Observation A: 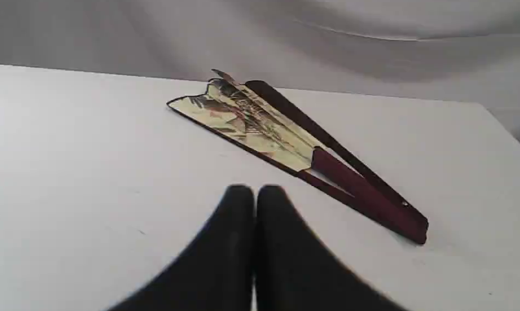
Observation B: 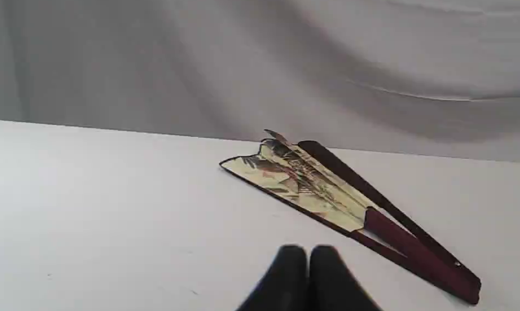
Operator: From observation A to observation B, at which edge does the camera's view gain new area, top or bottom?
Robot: top
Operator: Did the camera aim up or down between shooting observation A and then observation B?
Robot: up
